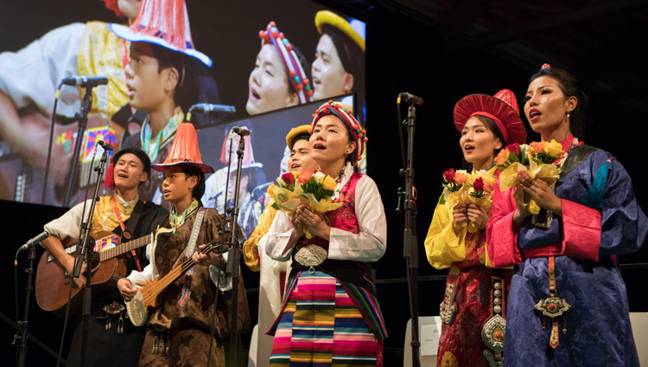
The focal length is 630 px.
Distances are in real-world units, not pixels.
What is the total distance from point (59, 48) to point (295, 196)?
12.9 ft

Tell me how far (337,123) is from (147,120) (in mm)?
3494

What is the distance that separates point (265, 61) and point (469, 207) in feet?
14.0

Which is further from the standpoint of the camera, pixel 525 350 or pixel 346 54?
pixel 346 54

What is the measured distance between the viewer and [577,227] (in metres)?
2.27

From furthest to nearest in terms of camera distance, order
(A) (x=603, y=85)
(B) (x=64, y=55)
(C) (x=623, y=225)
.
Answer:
1. (A) (x=603, y=85)
2. (B) (x=64, y=55)
3. (C) (x=623, y=225)

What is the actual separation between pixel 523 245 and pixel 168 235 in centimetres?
236

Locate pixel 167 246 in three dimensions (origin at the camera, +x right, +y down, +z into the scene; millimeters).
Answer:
(-980, 392, 3939)

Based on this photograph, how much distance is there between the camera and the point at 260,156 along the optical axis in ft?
17.7

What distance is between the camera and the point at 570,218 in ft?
7.52

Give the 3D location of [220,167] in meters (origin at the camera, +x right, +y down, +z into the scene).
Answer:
(-0.91, -0.14, 5.56)

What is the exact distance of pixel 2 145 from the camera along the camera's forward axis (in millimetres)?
5297

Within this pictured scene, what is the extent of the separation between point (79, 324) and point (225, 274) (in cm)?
127

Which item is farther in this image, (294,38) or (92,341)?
(294,38)

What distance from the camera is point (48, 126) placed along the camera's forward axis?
5613 mm

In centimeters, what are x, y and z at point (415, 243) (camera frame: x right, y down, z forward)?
(37, 24, 255)

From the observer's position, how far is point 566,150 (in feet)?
8.55

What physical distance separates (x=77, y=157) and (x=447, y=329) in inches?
160

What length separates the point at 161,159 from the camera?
6.11m

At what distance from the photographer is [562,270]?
2305 mm

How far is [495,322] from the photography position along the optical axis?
2.73 metres

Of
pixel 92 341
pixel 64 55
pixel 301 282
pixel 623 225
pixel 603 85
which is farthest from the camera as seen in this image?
pixel 603 85

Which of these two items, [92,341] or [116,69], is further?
[116,69]
